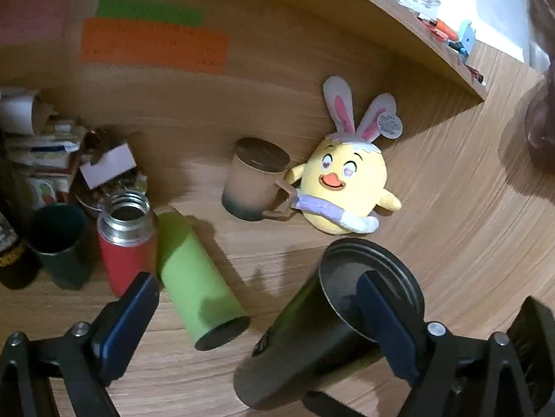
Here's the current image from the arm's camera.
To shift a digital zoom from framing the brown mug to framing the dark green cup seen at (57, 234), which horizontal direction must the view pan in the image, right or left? left
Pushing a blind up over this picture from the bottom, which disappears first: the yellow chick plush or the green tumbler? the green tumbler
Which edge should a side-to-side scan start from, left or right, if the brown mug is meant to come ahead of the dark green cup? right
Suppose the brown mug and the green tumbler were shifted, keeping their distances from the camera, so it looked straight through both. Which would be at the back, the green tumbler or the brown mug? the brown mug
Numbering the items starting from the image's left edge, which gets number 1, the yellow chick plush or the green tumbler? the green tumbler
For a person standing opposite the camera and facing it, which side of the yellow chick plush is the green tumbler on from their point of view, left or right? right
